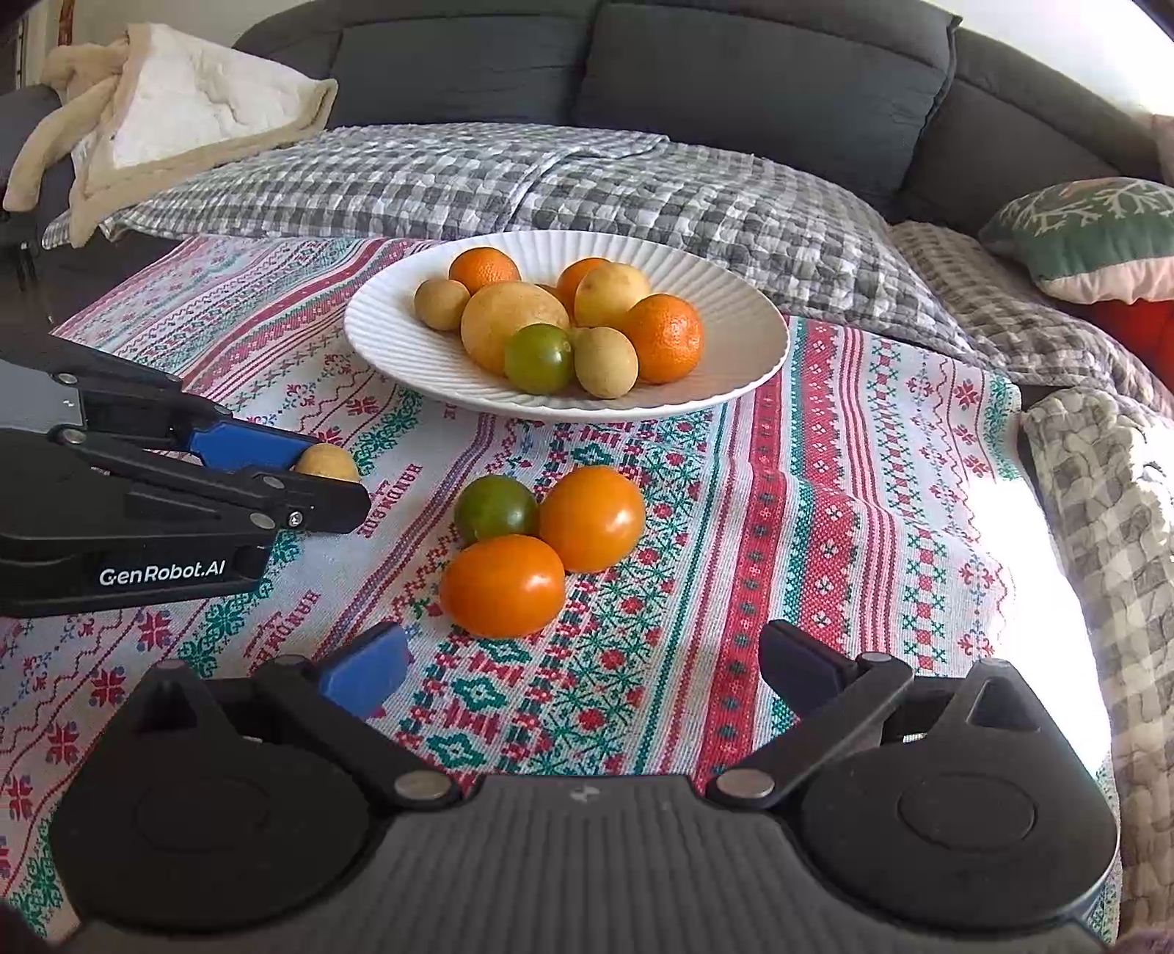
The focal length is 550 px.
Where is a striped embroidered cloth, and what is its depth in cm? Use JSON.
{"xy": [858, 501], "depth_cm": 19.6}
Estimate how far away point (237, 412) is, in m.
0.218
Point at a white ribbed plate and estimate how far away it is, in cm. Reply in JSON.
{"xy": [743, 326], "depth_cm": 25.5}
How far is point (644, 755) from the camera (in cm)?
13.0
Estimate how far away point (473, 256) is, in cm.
25.6
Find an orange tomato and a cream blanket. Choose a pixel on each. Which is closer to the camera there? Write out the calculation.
Orange tomato: at (503, 588), depth ≈ 14.5 cm
Cream blanket: at (234, 100), depth ≈ 79.2 cm
Depths: 14.5 < 79.2
Closer to the camera: orange tomato
